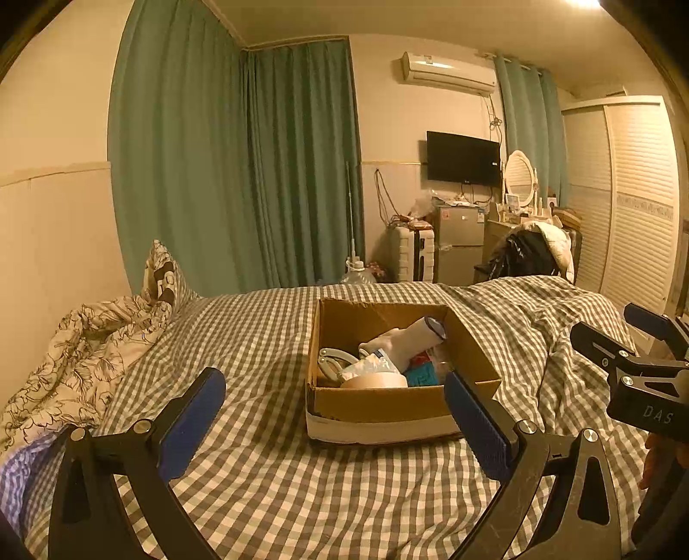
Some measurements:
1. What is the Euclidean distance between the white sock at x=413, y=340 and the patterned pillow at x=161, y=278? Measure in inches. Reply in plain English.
Roughly 22.6 inches in a straight line.
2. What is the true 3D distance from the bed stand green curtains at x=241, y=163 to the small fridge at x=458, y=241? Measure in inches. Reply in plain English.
That's roughly 70.9 inches.
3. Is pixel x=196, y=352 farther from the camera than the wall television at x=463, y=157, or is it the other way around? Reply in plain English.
The wall television at x=463, y=157 is further.
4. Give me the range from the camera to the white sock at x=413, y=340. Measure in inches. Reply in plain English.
About 14.0 inches.
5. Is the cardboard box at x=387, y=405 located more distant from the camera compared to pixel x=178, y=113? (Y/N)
N.
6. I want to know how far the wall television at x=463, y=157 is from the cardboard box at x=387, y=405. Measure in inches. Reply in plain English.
roughly 91.7 inches
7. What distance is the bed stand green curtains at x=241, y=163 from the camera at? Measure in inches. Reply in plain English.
Maybe 72.7 inches.
